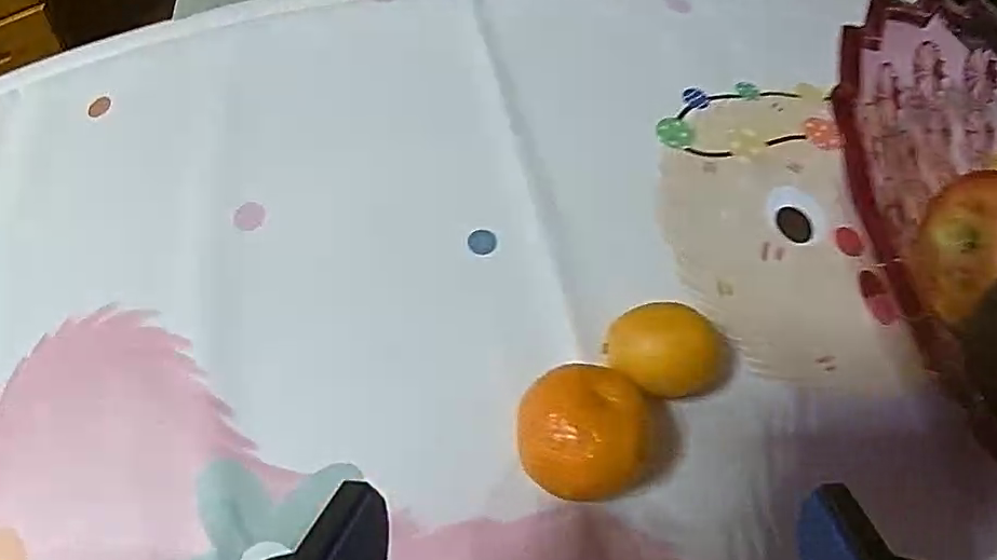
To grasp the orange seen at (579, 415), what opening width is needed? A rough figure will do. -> approx. 0.04 m
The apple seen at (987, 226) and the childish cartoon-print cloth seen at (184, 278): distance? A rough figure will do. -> approx. 0.29 m
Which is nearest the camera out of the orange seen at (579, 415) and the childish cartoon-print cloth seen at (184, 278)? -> the orange
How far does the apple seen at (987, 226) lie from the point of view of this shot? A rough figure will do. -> approx. 0.21 m
